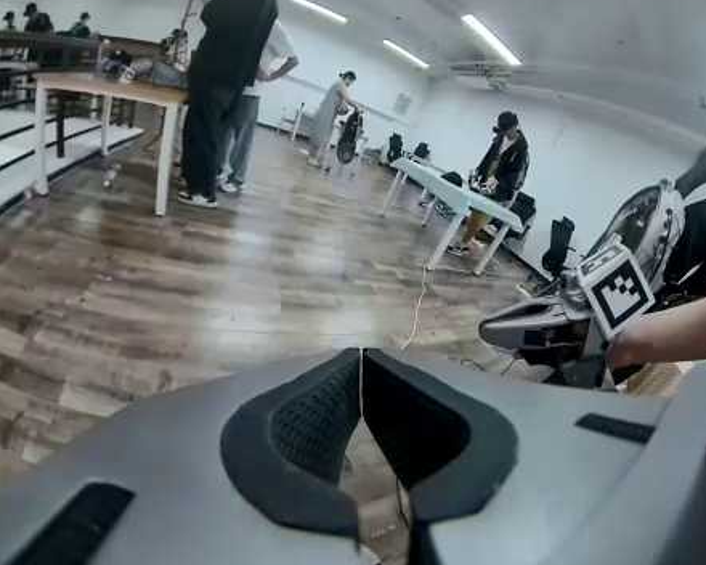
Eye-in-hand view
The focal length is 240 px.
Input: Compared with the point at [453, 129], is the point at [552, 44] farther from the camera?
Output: no
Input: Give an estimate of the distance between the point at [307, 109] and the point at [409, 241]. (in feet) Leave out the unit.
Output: 16.3
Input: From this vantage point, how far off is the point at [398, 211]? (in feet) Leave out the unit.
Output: 11.3
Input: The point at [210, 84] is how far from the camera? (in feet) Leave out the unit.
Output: 3.1
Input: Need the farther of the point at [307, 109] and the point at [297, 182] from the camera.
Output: point at [307, 109]
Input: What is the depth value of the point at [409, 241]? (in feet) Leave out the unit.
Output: 8.5
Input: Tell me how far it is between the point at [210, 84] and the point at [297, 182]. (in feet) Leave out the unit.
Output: 6.0
